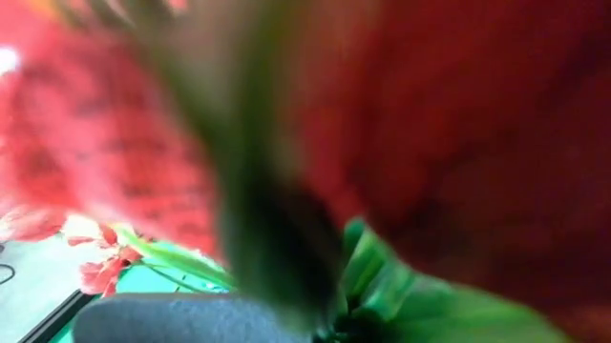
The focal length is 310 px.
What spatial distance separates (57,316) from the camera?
423 mm

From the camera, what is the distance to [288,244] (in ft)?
0.24

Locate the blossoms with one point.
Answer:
(458, 124)

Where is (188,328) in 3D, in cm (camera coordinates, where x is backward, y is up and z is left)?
(-3.6, -1.8, 1.4)

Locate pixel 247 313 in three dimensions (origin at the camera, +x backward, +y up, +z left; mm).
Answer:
(-35, -16, 7)

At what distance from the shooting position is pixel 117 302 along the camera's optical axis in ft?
0.12

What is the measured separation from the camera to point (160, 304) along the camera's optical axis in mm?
35

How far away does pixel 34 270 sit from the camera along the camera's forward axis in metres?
1.79

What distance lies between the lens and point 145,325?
3.5 cm

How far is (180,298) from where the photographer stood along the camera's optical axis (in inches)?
1.36

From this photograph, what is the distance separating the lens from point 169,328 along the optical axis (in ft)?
0.12
